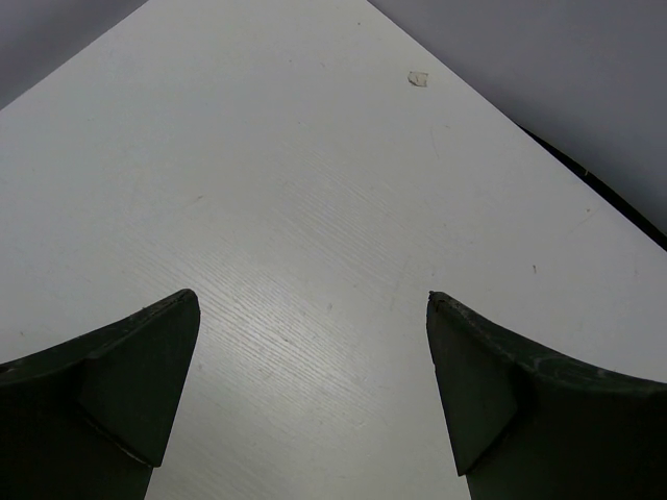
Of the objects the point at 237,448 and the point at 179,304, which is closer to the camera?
the point at 179,304

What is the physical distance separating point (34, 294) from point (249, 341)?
0.542ft

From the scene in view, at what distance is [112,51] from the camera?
14.89 inches

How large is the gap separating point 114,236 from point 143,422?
0.876 ft

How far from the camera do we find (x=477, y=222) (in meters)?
0.46

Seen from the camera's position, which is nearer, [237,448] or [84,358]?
[84,358]

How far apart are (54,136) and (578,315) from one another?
0.57 m

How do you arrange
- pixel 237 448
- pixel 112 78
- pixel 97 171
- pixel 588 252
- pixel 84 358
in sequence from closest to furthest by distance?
pixel 84 358 → pixel 237 448 → pixel 97 171 → pixel 112 78 → pixel 588 252

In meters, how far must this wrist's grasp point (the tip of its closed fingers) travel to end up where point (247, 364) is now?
0.21

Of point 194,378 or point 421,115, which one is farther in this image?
point 421,115

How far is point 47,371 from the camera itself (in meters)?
0.07

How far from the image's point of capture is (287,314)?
1.190 ft

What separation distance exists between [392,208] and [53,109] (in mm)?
323

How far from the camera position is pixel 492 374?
0.293 feet

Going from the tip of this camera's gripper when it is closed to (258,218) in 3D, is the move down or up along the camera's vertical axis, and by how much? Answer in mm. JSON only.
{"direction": "up", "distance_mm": 50}

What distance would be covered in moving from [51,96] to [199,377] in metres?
0.27

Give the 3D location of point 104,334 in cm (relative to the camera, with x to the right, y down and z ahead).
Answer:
(-5.4, 2.0, 9.8)

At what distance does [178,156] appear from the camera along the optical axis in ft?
1.22

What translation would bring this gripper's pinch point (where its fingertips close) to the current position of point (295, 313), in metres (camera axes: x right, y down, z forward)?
(-0.021, 0.036, 0.216)

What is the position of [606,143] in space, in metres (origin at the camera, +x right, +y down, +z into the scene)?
(0.370, -0.146, 0.533)

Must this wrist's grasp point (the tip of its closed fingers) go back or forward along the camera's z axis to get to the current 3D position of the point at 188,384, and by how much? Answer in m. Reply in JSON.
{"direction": "forward", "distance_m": 0.171}

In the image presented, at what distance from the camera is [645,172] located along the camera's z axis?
53.8cm

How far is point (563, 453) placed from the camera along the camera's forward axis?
64 mm

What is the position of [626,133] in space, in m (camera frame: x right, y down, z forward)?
(0.380, -0.151, 0.510)

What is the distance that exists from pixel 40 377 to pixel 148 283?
27.9 centimetres

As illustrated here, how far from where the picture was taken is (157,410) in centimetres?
11.4

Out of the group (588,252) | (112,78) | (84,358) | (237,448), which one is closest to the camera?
(84,358)
